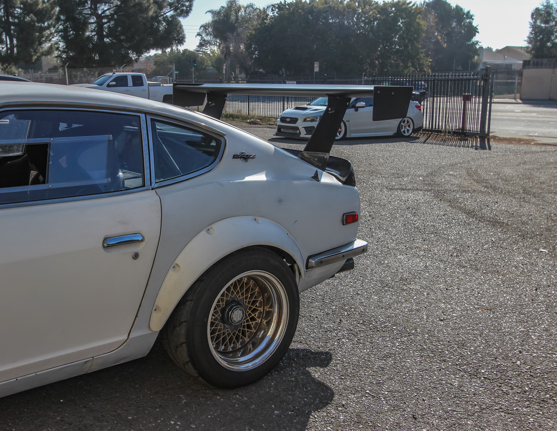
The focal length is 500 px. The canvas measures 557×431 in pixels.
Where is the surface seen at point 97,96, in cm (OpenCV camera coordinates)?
(-92, -60, 252)

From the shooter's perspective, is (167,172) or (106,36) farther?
(106,36)

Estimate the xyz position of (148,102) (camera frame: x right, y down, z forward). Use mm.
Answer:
(-704, -611, 2695)

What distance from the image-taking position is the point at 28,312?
7.01ft

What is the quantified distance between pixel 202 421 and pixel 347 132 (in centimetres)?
1361

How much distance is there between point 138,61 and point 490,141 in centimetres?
4817

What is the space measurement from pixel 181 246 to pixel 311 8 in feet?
234

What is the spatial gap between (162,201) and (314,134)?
4.85 ft

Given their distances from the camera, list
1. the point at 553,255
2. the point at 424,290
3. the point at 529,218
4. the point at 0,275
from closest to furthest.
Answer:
the point at 0,275, the point at 424,290, the point at 553,255, the point at 529,218

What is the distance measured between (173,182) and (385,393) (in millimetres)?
1700

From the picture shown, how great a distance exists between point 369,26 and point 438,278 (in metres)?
67.7

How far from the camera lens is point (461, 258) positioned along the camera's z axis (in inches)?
204

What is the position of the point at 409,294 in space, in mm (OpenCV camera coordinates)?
(1124, 677, 4270)

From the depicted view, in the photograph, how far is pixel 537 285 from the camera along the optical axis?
450cm

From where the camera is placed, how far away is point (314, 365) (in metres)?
3.16

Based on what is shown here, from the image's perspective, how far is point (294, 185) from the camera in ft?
10.1

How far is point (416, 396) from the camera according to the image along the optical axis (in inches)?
113

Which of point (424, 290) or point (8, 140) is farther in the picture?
point (424, 290)

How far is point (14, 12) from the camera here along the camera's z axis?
150 feet

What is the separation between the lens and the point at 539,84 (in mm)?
41688

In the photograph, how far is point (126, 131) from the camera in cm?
257

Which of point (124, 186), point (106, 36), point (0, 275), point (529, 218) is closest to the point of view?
point (0, 275)

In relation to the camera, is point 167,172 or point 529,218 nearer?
point 167,172
